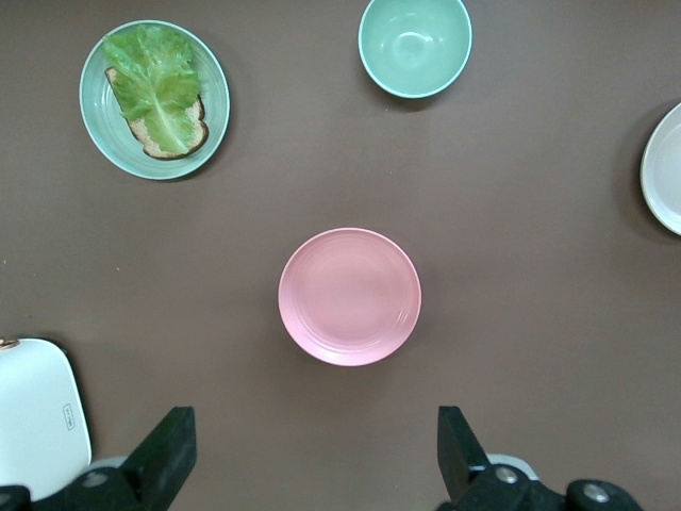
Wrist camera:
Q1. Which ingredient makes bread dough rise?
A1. Yeast, usually.

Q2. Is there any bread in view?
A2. Yes, there is.

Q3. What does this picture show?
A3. It shows a robot gripper above a tabletop with a few pastel dishes, a slice of bread topped with lettuce, and part of a rounded white object.

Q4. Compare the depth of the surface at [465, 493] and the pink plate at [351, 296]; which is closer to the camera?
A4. surface at [465, 493]

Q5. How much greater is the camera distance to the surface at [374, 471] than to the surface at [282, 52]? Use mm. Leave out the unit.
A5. 96

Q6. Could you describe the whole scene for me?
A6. Several dishes sit on a plain brownish-grey surface: a pink plate near the middle, a mint-green bowl at the top, and a white dish partly in view at the right. At the upper left, a leaf of lettuce lies on a slice of bread on a mint-green plate. A white appliance-like object is partly visible at the lower left, and dark gripper fingers reach in from the bottom edge.

